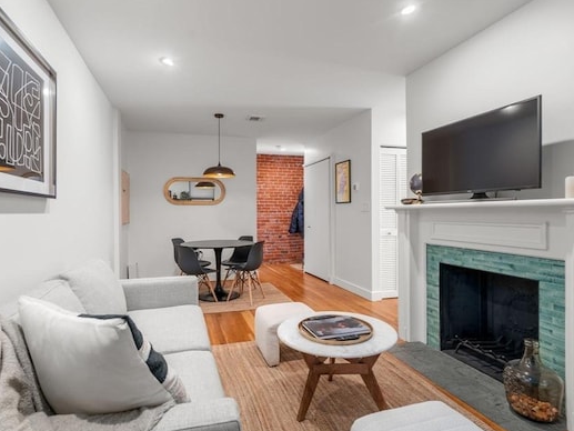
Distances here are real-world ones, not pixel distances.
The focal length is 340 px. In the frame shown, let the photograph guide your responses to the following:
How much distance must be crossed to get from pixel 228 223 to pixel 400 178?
2.91 metres

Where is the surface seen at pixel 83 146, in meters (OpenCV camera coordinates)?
(-1.74, -0.59, 2.81)

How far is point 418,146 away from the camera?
3.22 m

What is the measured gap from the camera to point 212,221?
5.80 meters

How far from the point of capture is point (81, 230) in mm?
2751

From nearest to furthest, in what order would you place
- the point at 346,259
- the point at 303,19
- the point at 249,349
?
the point at 303,19 → the point at 249,349 → the point at 346,259

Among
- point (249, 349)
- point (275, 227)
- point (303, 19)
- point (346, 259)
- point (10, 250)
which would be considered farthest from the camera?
point (275, 227)

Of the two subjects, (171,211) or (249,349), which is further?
(171,211)

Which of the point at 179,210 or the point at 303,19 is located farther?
the point at 179,210

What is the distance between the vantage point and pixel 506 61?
2437 millimetres

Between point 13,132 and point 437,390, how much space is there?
2822mm

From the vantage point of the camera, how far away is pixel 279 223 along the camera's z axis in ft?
25.4

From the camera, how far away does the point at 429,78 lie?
3.10 meters

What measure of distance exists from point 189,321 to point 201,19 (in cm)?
206

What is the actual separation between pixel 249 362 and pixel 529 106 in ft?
8.39

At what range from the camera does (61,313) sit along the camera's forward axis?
1.06 metres

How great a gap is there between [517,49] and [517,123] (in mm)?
603

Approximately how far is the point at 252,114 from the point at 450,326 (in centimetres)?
336

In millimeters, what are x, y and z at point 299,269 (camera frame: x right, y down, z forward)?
(237, 1101, 6958)

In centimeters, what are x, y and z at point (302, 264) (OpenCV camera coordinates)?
(33, 109, 753)

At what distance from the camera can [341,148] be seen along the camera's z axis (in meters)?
5.20

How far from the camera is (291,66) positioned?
3.10m

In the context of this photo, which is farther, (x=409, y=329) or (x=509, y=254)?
(x=409, y=329)
